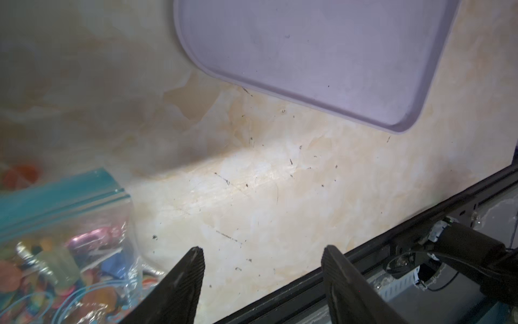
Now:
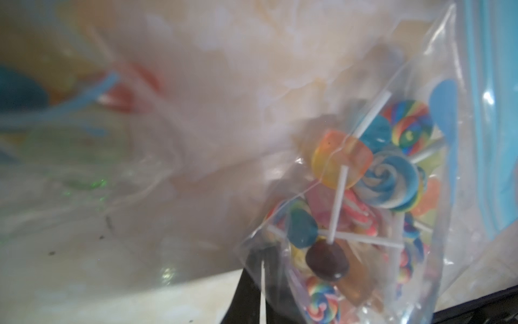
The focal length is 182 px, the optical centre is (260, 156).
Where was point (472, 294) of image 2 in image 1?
[372, 232]
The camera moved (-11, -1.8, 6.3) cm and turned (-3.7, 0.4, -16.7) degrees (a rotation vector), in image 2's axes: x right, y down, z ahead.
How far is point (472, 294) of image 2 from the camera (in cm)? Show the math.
Same point in image 1: (372, 232)
Lens distortion: small, but non-square pixels can throw off triangulation
Depth by eye: about 19.8 cm
